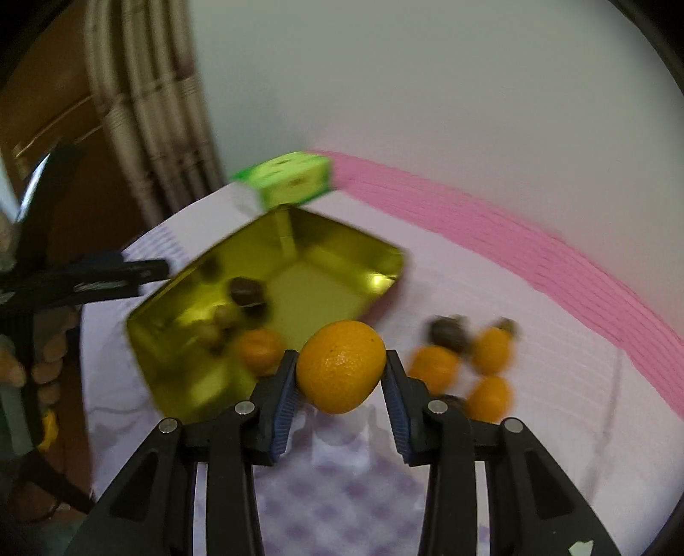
The spot at pixel (x=327, y=150) lies at roughly 56.0 centimeters from the camera.
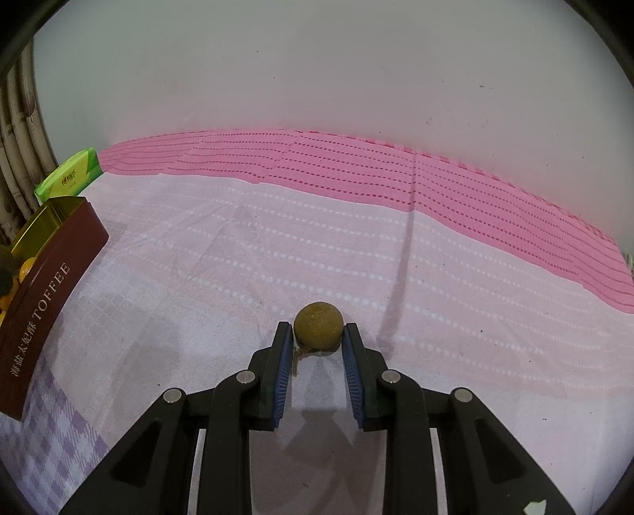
The spot at pixel (x=143, y=184) lies at roughly 24.1 centimeters from the camera.
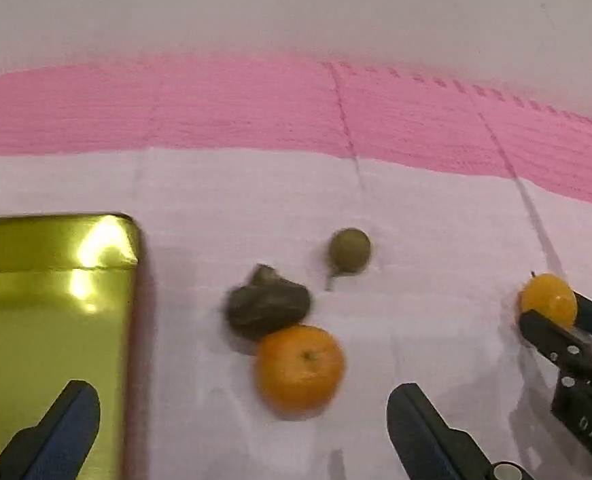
The spot at pixel (x=217, y=216) lies at roughly 26.0 centimeters from the camera.
